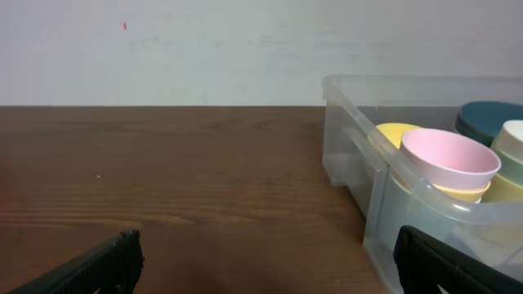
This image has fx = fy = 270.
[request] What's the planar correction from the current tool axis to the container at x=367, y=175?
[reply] You'd move 0.111 m right and 0.080 m down.
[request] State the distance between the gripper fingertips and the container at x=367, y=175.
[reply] It's 0.218 m.
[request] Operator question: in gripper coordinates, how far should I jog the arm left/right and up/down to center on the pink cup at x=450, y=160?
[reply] It's 0.173 m right and 0.045 m down in the gripper's frame.
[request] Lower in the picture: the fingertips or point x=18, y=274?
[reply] Point x=18, y=274 is lower in the picture.
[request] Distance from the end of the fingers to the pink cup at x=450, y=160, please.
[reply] Distance is 0.228 m.
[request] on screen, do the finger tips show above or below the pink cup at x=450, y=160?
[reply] The finger tips appear below the pink cup at x=450, y=160 in the photo.
